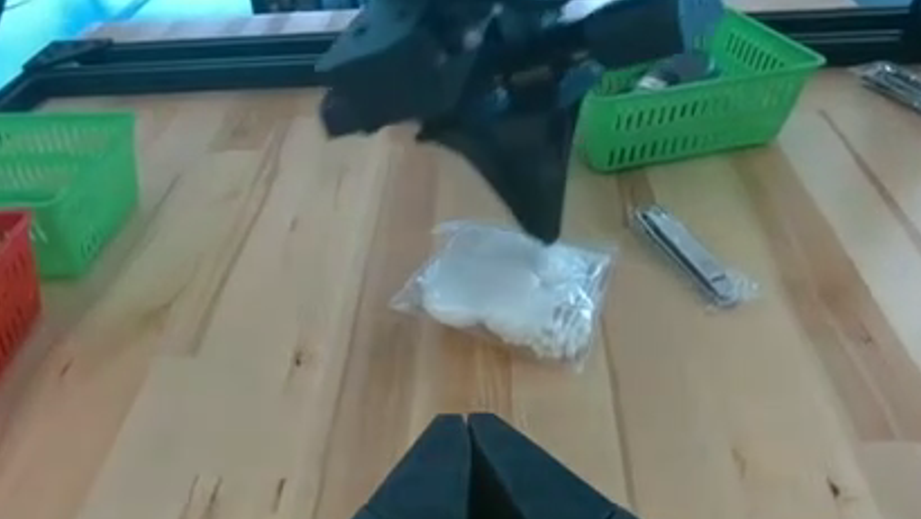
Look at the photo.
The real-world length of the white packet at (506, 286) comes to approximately 9 centimetres.
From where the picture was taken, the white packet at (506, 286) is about 34 centimetres away.
